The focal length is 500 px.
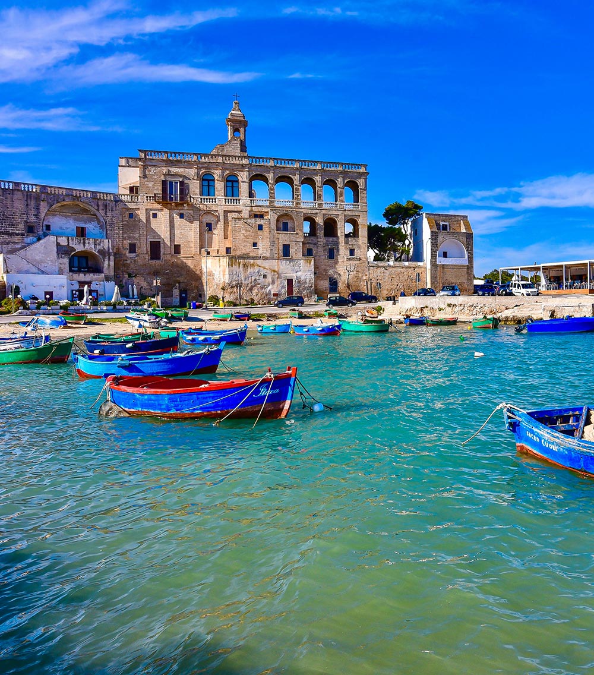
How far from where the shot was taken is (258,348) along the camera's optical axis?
28.1 metres

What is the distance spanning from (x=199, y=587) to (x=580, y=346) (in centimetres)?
2787

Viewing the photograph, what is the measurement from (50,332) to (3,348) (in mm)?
9076

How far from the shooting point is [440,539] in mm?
6250

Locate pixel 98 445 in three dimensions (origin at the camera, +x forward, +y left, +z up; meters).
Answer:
(10.48, 4.13, -2.26)

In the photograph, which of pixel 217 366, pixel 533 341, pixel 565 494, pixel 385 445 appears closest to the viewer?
pixel 565 494

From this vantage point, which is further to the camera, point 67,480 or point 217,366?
point 217,366

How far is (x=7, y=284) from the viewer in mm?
40812

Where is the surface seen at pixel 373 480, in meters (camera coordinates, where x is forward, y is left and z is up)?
(8.31, -1.27, -2.36)

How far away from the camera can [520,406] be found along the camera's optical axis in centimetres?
1334

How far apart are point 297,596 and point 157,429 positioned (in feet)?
24.0

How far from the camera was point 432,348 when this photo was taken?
27219mm

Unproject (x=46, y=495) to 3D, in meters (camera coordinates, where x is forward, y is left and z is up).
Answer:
(7.84, 3.90, -2.47)

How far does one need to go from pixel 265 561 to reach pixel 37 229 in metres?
48.7

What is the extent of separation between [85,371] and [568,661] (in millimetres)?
18166

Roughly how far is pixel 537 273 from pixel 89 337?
183 ft

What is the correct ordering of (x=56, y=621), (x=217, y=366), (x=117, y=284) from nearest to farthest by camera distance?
(x=56, y=621) → (x=217, y=366) → (x=117, y=284)

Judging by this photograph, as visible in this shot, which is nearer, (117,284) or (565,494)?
(565,494)

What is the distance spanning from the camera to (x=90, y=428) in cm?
1196

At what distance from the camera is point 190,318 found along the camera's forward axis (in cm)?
3847

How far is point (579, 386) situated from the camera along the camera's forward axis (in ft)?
52.4

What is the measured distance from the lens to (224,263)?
49344 mm

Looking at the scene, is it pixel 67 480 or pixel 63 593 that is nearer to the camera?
pixel 63 593
